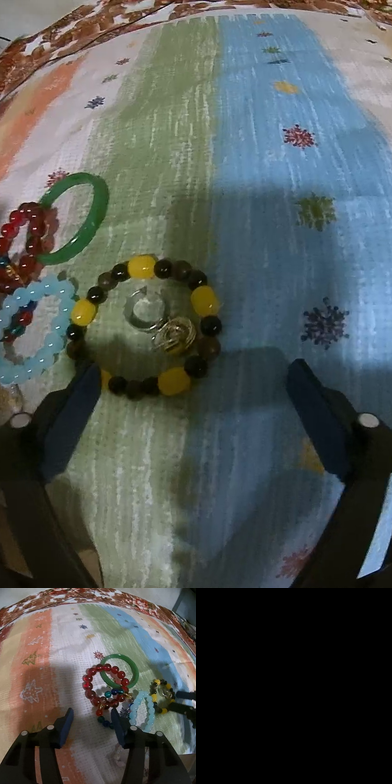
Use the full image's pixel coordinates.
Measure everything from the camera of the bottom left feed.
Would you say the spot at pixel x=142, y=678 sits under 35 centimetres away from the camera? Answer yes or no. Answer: yes
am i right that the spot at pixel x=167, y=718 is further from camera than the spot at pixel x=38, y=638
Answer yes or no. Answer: no
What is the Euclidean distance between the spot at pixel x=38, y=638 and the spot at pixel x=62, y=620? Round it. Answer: 11 centimetres
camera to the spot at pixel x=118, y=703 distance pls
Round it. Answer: 13 centimetres
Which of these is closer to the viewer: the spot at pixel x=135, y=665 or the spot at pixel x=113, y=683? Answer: the spot at pixel x=113, y=683
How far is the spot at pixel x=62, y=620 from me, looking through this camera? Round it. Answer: 22 centimetres
